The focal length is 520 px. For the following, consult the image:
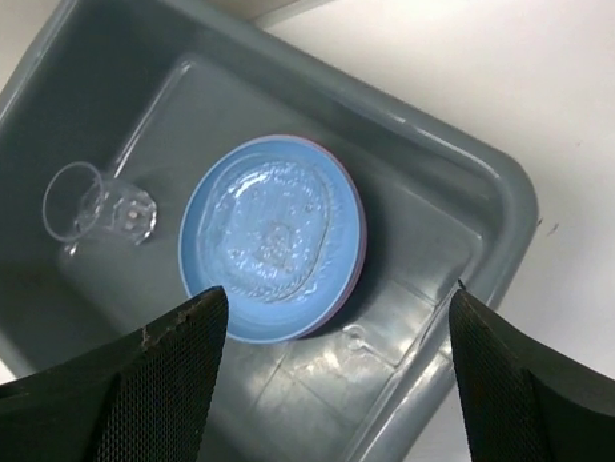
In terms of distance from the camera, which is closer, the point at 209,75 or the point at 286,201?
the point at 286,201

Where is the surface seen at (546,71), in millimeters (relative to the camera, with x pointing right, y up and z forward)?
(221, 148, 463)

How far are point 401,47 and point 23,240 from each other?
480mm

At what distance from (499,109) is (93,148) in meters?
0.47

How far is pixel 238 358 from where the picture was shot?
0.54 m

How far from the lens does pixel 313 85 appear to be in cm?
39.7

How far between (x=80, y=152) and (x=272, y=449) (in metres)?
0.40

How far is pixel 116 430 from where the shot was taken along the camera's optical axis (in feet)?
0.28

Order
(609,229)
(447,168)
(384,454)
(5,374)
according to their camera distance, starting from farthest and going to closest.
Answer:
(5,374)
(609,229)
(447,168)
(384,454)

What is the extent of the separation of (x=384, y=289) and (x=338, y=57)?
0.25 metres

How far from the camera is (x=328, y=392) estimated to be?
0.50m

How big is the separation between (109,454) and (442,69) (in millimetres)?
494

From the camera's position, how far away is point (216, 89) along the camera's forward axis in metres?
0.62

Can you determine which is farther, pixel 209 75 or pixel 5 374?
pixel 5 374

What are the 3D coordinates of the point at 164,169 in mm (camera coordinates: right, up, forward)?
(-167, 72, 634)

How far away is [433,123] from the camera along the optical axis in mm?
347

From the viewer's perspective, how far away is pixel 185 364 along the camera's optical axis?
117 millimetres

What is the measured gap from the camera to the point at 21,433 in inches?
2.46

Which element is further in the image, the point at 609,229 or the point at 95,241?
the point at 95,241

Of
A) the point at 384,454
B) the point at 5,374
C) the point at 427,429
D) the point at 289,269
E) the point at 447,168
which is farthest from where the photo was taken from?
the point at 5,374

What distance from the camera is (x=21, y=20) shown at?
1.988 ft

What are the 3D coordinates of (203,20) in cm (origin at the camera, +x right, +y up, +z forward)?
(-8.7, 17.7, 44.9)

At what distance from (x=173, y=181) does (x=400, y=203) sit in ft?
0.90
